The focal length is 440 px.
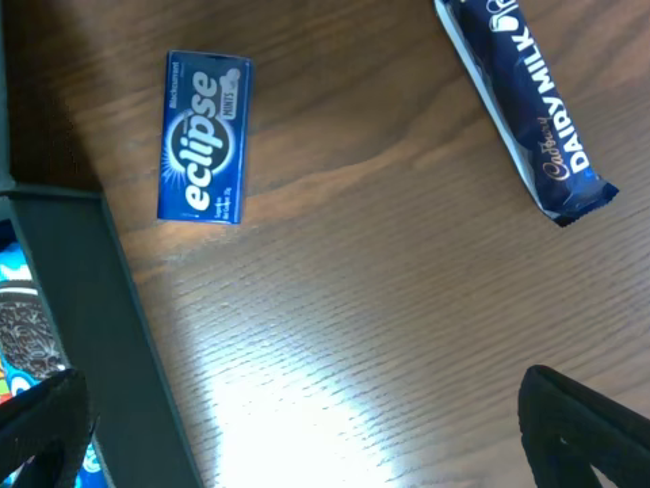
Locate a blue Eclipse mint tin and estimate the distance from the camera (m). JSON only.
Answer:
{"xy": [205, 136], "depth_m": 0.199}

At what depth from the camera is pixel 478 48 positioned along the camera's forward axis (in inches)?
8.67

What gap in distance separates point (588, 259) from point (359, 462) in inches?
6.75

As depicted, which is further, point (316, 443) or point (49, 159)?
point (316, 443)

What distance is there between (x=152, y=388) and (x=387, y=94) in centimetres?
19.0

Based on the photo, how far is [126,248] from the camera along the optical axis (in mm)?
219

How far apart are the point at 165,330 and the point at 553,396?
0.624 ft

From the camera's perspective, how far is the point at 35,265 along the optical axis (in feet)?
0.461

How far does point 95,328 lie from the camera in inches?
6.64

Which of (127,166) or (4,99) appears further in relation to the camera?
(127,166)

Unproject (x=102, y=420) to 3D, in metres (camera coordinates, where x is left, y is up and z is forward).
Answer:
(0.080, -0.064, 0.153)

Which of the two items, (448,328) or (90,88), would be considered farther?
(448,328)

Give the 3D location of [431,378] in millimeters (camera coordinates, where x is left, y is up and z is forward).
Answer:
(-59, -75, 248)

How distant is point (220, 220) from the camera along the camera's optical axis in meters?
0.204

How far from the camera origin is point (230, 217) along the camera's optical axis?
0.204 m

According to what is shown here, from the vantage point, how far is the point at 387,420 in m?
0.246

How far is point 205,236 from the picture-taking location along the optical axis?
8.84 inches

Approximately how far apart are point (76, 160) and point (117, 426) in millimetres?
130

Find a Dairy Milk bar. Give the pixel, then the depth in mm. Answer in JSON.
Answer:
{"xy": [534, 110], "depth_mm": 216}
